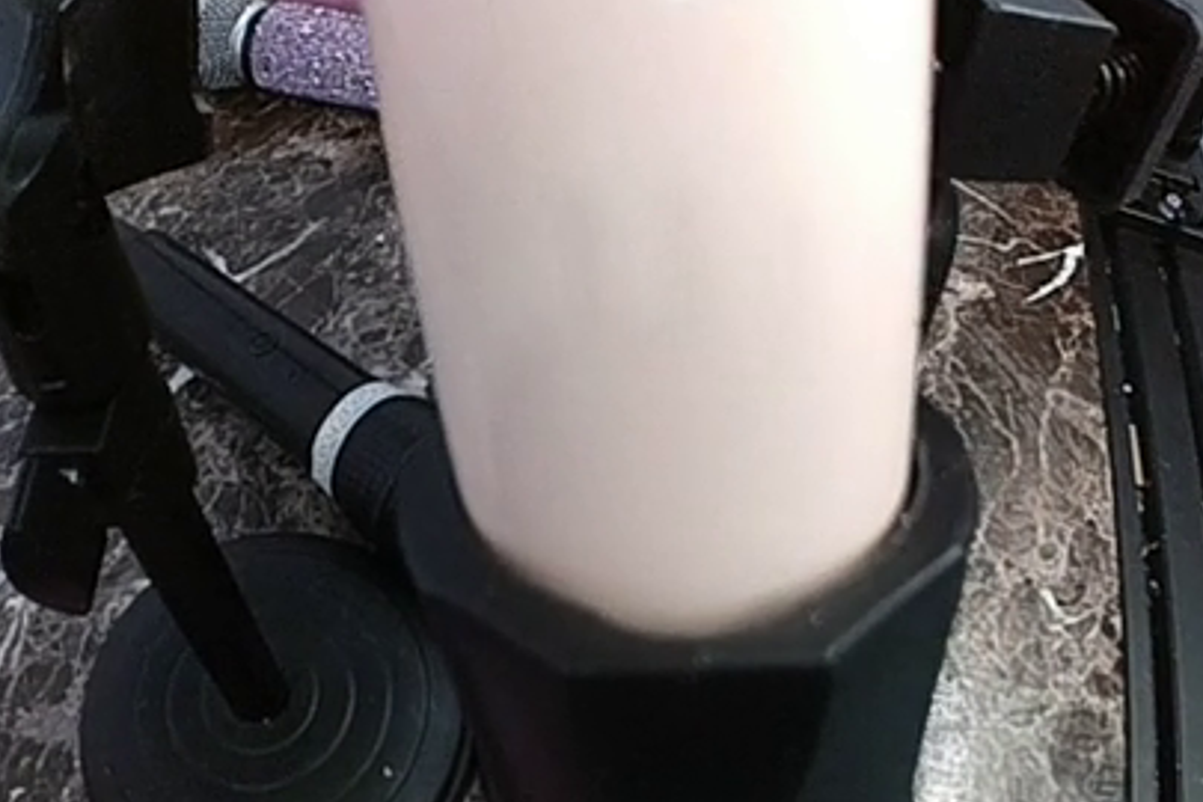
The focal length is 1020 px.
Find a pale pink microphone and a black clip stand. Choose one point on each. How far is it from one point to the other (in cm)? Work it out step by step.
Pale pink microphone: at (651, 218), depth ≈ 4.4 cm
Black clip stand: at (699, 791), depth ≈ 5.8 cm
Gap in the image plane ≈ 2.9 cm
Depth gap = 5.8 − 4.4 = 1.4 cm
Distance = √(gap in the image plane² + depth gap²) = √(2.9² + 1.4²) = 3.2 cm
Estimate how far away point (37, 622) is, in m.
0.26
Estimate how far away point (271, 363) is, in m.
0.28
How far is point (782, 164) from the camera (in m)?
0.04
